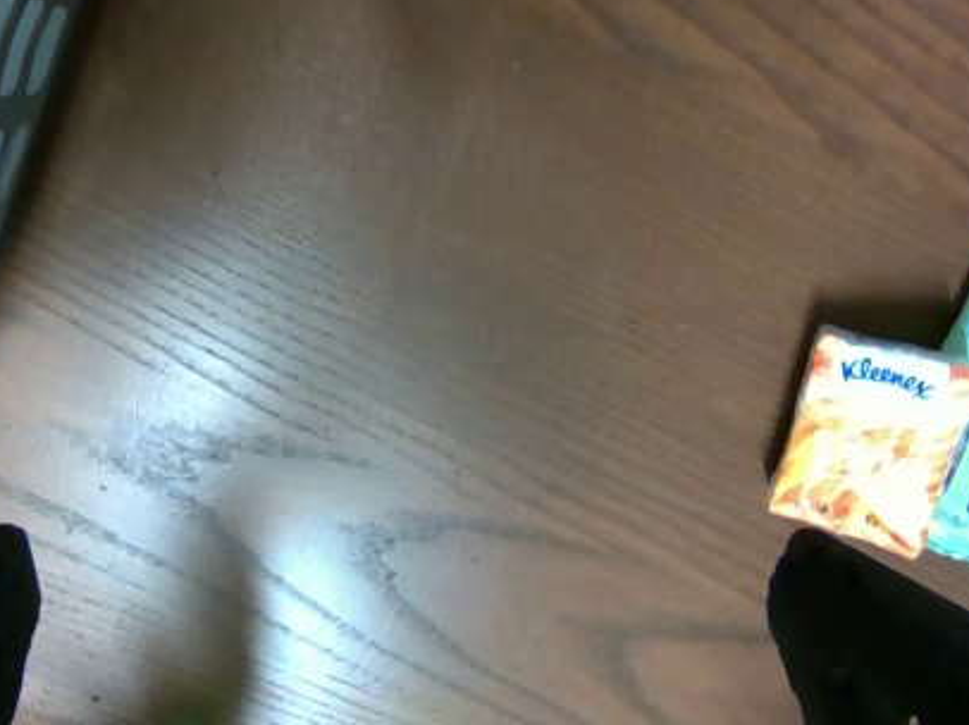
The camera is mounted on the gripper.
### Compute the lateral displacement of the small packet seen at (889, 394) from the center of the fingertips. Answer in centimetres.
Right: 17.9 cm.

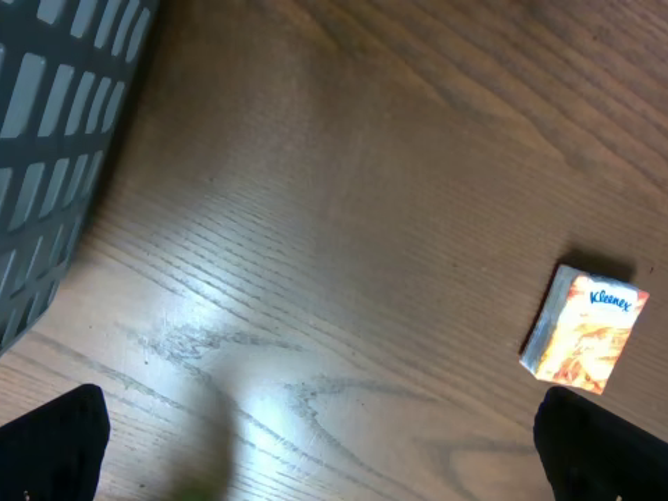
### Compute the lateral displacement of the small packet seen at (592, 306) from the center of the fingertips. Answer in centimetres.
Right: 17.2 cm.

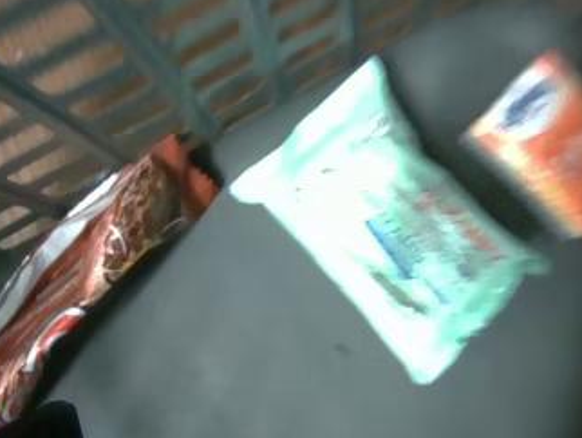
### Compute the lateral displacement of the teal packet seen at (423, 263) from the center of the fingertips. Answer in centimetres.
Right: 2.8 cm.

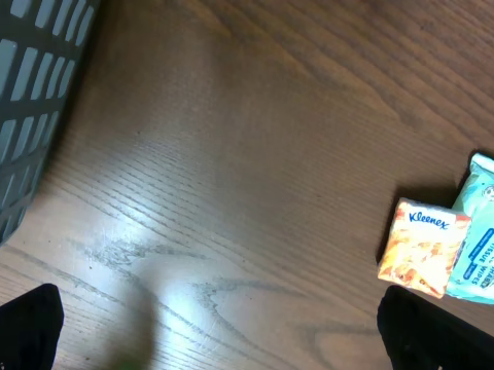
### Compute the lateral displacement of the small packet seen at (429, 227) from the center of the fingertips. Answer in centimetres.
Right: 17.9 cm.

